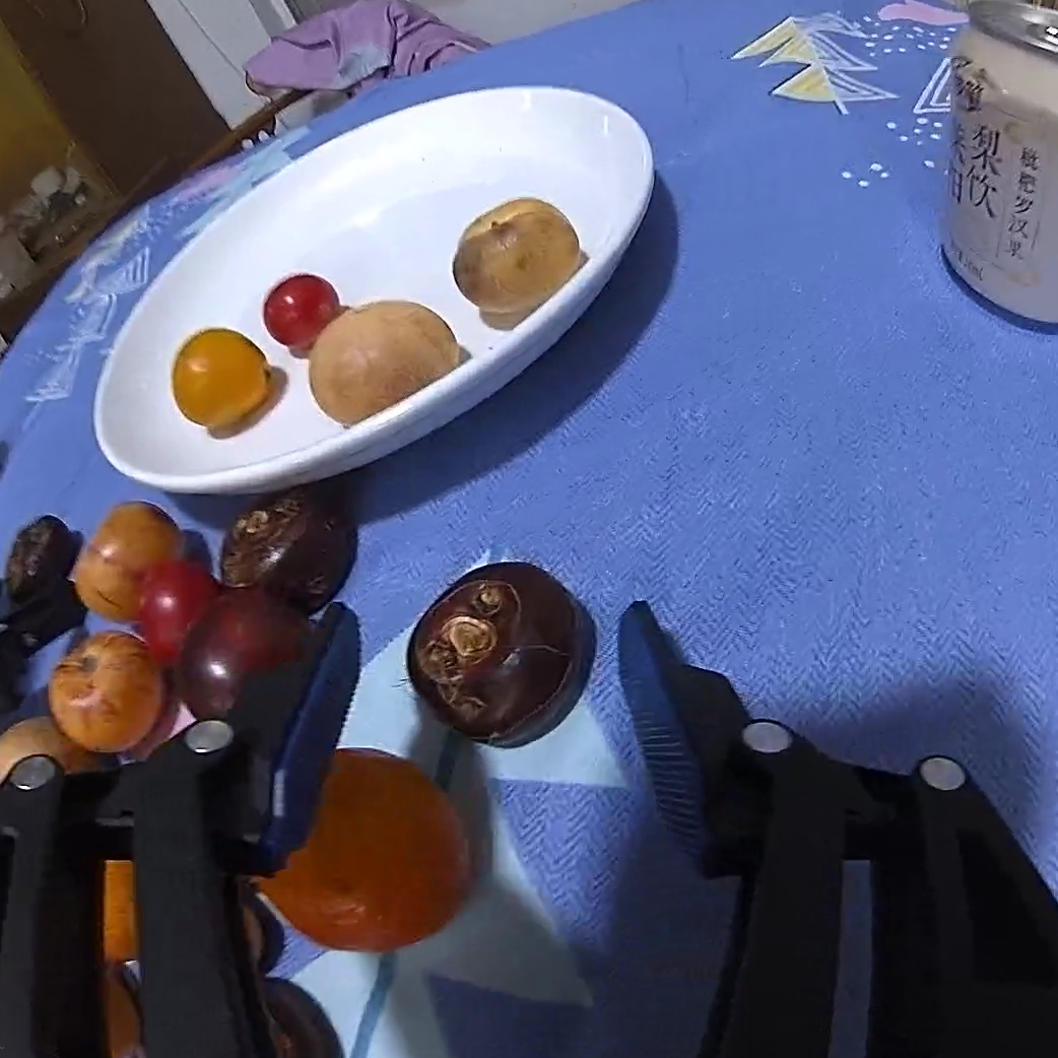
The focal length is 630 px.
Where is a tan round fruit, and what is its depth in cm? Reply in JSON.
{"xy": [388, 350], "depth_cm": 17.3}
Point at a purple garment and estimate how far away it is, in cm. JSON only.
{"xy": [360, 44], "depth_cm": 86.0}
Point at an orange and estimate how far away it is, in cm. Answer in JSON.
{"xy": [377, 877], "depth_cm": 9.3}
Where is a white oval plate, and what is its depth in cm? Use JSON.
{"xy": [372, 213], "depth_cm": 30.9}
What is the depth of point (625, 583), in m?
0.148
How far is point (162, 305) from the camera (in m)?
0.290
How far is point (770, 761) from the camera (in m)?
0.069
